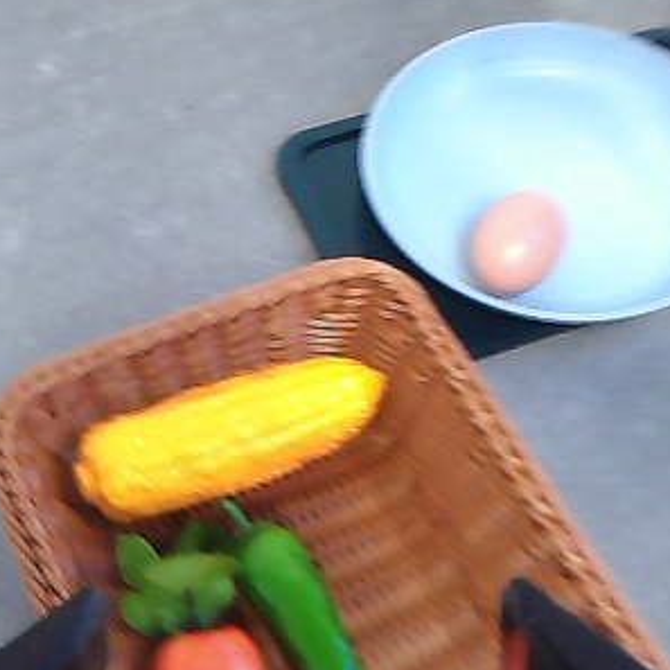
The light-blue plate @ (x=571, y=111) and the black tray @ (x=316, y=161) are 151 mm apart.
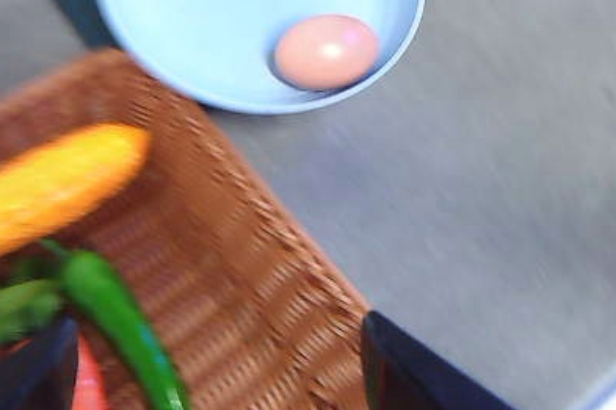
The yellow corn cob @ (x=33, y=194) and the brown wicker basket @ (x=253, y=315) are 146 mm apart.
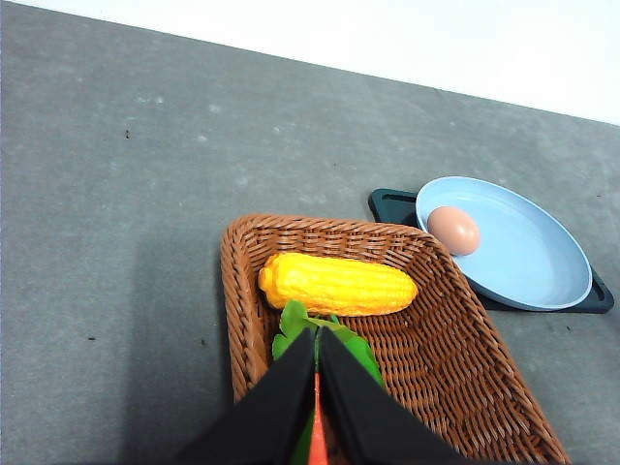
The black tray @ (x=390, y=205) and the brown wicker basket @ (x=447, y=363) are 224 mm apart.
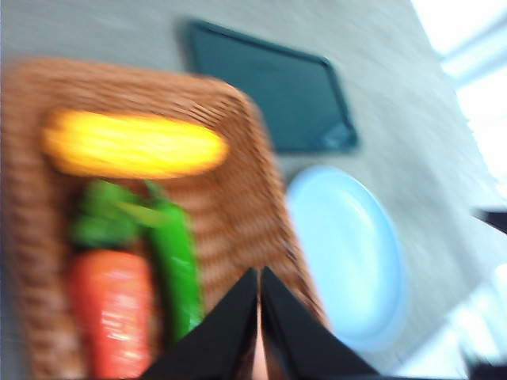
The light-blue plate @ (x=345, y=233) and the brown wicker basket @ (x=233, y=202) are 188 mm apart.
